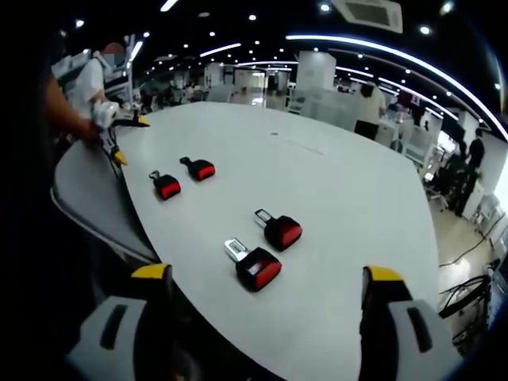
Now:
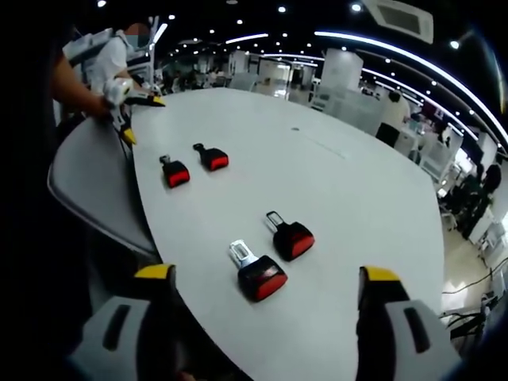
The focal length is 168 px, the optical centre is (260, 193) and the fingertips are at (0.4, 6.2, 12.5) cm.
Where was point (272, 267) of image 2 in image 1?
[267, 258]
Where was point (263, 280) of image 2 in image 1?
[260, 270]
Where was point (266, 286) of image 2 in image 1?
[263, 275]
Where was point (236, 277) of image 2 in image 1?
[234, 270]
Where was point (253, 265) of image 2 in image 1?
[249, 257]
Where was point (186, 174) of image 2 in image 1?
[177, 185]
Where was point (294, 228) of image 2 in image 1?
[282, 221]
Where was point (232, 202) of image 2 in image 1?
[222, 206]
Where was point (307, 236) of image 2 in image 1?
[295, 227]
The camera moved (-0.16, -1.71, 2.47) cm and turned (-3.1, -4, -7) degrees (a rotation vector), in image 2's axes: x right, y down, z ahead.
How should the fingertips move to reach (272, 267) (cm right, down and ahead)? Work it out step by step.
In image 1: (267, 258)
Lens distortion: too large to triangulate
Estimated depth ≈ 18.8 cm
Right of the camera ≈ 1.5 cm
Down from the camera ≈ 8.9 cm
Offset = (right, down, depth) - fingertips = (1.5, 8.9, 18.8) - (0.4, 6.2, 12.5) = (1.1, 2.7, 6.3) cm
Between the fingers? no
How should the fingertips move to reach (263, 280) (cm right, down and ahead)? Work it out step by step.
In image 1: (260, 270)
Lens distortion: too large to triangulate
Estimated depth ≈ 17.5 cm
Right of the camera ≈ 0.4 cm
Down from the camera ≈ 10.0 cm
Offset = (right, down, depth) - fingertips = (0.4, 10.0, 17.5) - (0.4, 6.2, 12.5) = (0.0, 3.8, 5.0) cm
Between the fingers? no
